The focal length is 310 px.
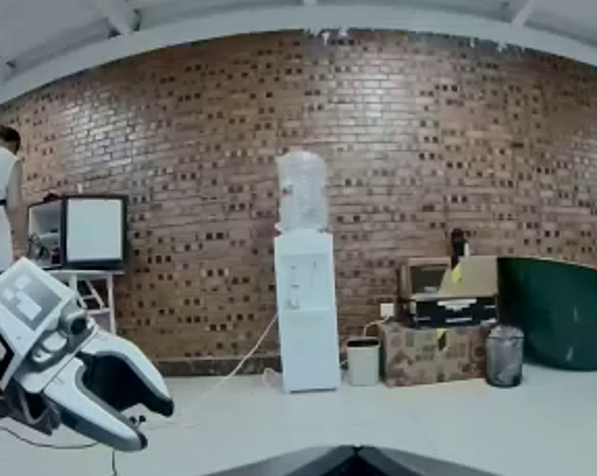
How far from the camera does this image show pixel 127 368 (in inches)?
11.34

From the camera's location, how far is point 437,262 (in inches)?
61.14

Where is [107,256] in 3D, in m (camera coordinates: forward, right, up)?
(1.866, -1.186, -0.083)

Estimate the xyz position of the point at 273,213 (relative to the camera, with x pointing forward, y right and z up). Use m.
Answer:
(2.010, -0.157, 0.158)

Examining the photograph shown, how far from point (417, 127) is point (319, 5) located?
118.1 cm

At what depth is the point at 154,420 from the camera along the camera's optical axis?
4.118ft

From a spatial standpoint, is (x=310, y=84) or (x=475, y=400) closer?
(x=475, y=400)

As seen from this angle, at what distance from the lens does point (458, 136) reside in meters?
1.941

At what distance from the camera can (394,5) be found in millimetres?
2059

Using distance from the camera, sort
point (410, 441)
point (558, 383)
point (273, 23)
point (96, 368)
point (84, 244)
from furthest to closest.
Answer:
1. point (273, 23)
2. point (84, 244)
3. point (558, 383)
4. point (410, 441)
5. point (96, 368)

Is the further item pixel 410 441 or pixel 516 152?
pixel 516 152

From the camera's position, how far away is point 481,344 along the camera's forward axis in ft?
4.610

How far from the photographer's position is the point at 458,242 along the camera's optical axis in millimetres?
1771

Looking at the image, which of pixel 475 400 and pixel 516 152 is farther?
pixel 516 152

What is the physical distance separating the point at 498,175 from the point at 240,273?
183.4 cm

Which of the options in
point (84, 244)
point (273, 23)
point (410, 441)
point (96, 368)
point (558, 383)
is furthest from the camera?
point (273, 23)

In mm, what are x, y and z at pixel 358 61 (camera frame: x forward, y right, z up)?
(2079, 378, 1242)

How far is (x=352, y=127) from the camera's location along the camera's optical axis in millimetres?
2024

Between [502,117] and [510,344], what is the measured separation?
5.267 ft

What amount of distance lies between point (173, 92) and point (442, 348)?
2403 millimetres

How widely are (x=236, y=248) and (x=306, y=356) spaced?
845mm

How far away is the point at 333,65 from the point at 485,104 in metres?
1.091

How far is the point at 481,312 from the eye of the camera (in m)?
1.436
